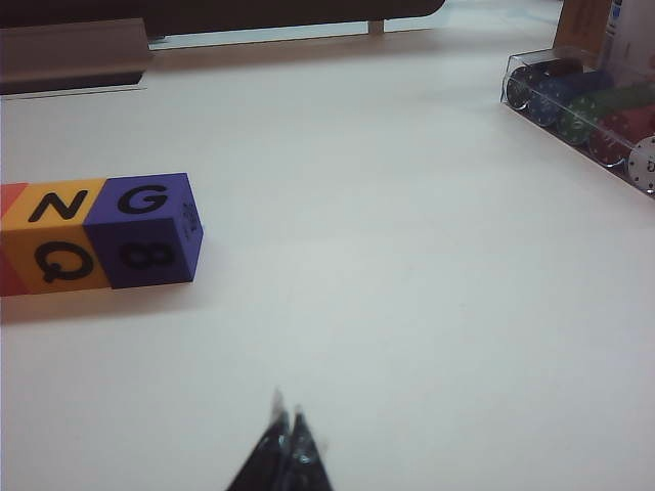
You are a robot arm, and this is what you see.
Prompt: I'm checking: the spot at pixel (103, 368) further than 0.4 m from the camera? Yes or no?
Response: No

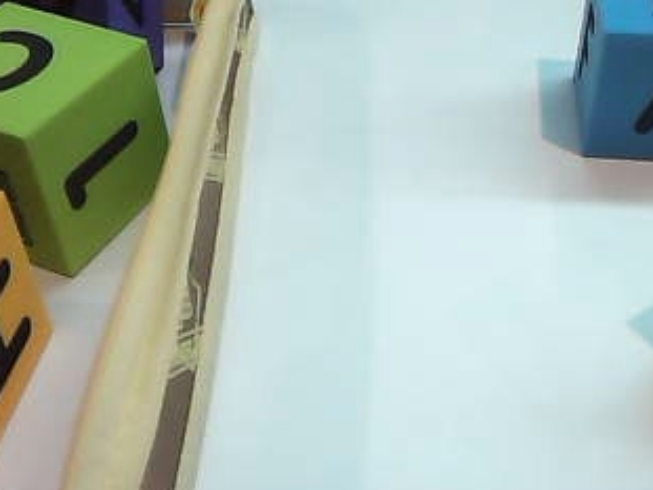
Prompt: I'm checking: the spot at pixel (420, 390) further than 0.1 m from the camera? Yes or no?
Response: Yes

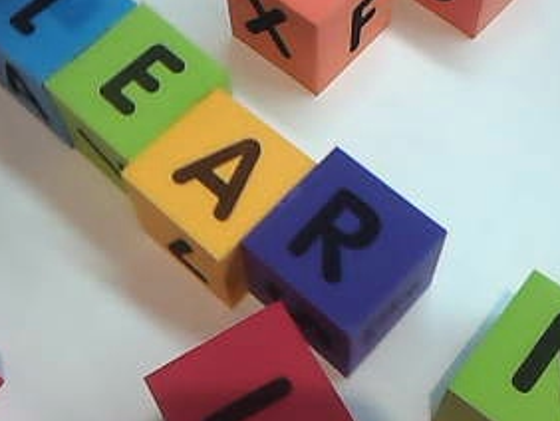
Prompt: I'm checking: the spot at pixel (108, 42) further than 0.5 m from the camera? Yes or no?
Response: No

